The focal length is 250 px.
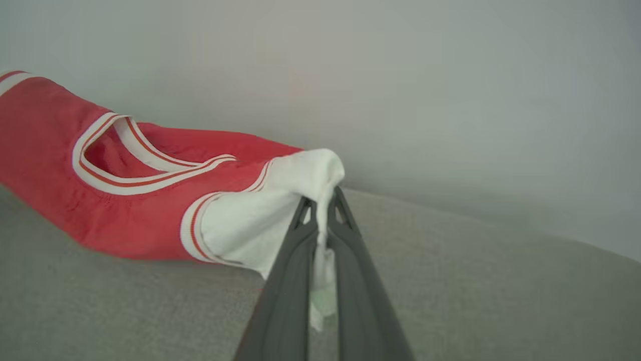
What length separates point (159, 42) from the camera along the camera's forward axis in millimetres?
333

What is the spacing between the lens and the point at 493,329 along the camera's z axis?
19.1 centimetres

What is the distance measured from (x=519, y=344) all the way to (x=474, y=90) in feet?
0.841

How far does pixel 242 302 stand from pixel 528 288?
0.260 meters

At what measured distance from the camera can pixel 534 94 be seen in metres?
0.268

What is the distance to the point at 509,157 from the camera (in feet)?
1.088

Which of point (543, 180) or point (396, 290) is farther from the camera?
point (543, 180)

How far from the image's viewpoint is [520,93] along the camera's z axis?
27.1 centimetres

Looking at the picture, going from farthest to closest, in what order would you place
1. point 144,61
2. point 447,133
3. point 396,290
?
point 144,61 > point 447,133 > point 396,290

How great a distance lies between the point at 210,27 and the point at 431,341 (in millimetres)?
403

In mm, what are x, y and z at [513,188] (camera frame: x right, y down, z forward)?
(301, 17, 368)

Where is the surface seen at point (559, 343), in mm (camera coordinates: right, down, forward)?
(200, 138, 187)

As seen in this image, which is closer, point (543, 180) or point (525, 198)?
point (543, 180)

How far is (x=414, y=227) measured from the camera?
25.5cm

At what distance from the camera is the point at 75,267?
0.196 meters

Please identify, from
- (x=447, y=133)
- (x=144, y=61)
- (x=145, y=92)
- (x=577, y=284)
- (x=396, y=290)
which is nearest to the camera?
(x=396, y=290)

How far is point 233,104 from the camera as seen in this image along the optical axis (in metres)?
0.381

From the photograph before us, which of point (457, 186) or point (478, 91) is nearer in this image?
point (478, 91)

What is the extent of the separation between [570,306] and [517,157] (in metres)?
0.194

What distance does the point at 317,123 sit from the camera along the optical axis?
36.8cm

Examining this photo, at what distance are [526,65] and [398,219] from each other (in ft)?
0.703

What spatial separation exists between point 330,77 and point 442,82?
136mm

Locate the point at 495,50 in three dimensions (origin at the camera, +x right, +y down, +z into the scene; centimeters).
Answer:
(18.6, -13.2, 24.8)
